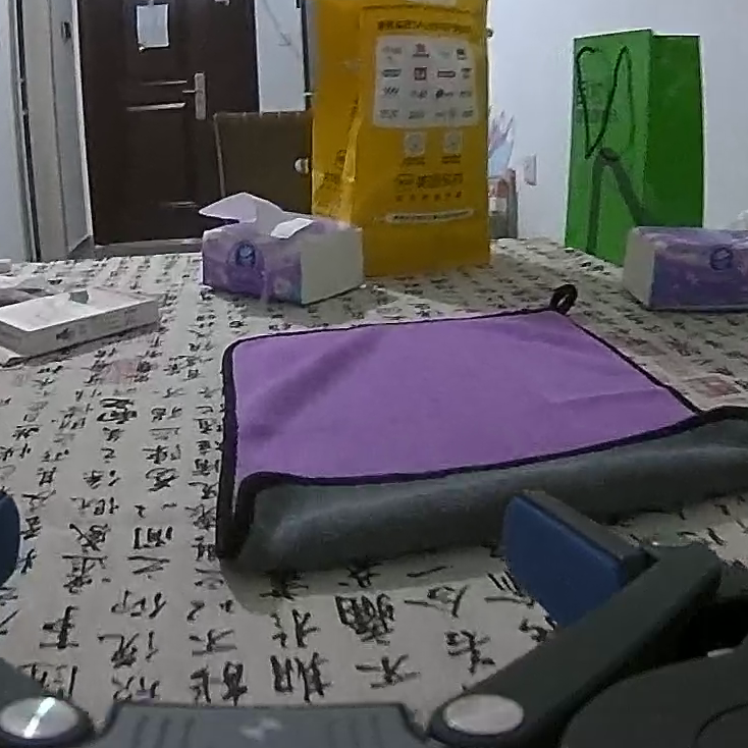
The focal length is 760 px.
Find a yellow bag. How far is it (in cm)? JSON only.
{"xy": [401, 92], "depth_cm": 71.9}
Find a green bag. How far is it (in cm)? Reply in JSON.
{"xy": [638, 83], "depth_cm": 72.7}
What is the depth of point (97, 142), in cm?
480.5
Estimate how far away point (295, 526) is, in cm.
30.5
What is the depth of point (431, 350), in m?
0.541
